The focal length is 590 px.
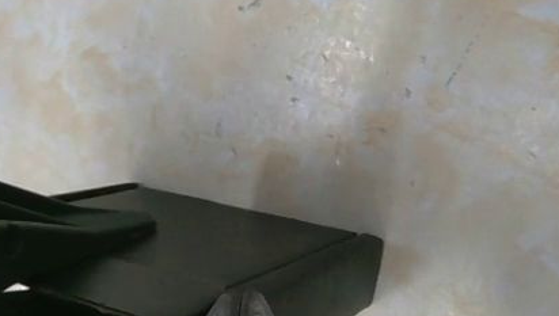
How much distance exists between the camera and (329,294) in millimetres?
186

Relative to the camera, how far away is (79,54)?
30.0 cm

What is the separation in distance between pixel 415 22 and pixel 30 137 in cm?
22.6

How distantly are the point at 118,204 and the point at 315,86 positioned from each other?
9.4 cm

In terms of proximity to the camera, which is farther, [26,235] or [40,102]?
[40,102]

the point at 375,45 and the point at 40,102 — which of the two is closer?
the point at 375,45

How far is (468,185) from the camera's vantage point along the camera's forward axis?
0.194 meters

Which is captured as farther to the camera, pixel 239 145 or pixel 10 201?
pixel 239 145

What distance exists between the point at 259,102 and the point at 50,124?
0.139 metres

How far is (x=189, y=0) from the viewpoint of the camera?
0.843 ft

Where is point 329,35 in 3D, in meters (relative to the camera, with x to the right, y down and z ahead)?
(0.018, -0.044, 0.220)

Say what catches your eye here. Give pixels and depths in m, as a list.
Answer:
- box (221,250): 0.191 m

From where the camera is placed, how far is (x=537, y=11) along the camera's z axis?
7.14 inches

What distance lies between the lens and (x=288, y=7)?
9.03 inches

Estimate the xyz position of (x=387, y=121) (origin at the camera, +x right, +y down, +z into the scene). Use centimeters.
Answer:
(3.7, -1.2, 20.9)

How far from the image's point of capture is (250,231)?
0.700ft

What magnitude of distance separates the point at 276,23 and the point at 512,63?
0.089 metres

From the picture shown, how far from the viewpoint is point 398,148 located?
0.679 ft
